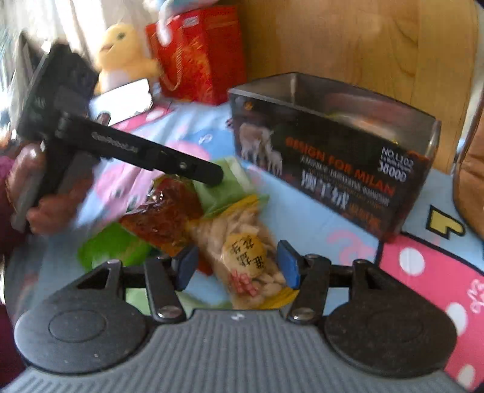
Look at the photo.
[request] To lose sight of the yellow plush chick as quickly as possible by panning, which way should the camera go, right or left?
[reply] Right.
[request] Counting sideways only, which of the yellow plush chick or the red pack sits farther from the right side of the frame?
[reply] The yellow plush chick.
[request] Panning which way, left or right, would bring the dark box located at (355,149) through the centre of the view before it exits?
[reply] Right.
